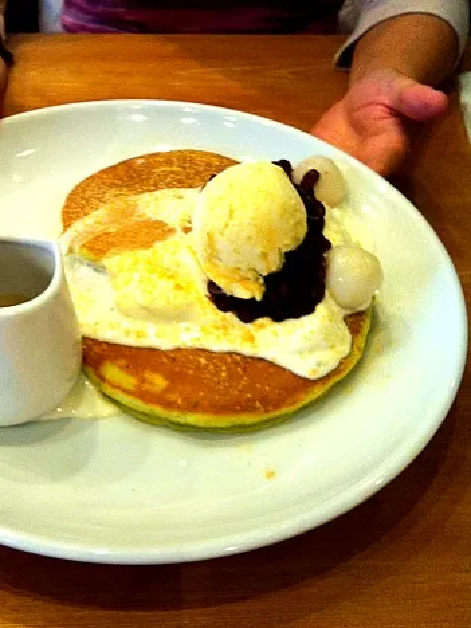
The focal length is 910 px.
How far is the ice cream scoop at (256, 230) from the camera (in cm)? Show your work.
Endpoints: (249, 161), (249, 299)
Real span ≈ 5.8 cm
Span in pixels = 299 - 161 = 138 px
Depth = focal length × real span / span in pixels = 910 × 5.8 / 138 = 38.2 cm
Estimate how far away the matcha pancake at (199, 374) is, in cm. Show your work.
Endpoints: (82, 343), (368, 343)
Real span ≈ 11.6 cm
Span in pixels = 368 - 82 = 286 px
Depth = focal length × real span / span in pixels = 910 × 11.6 / 286 = 36.9 cm
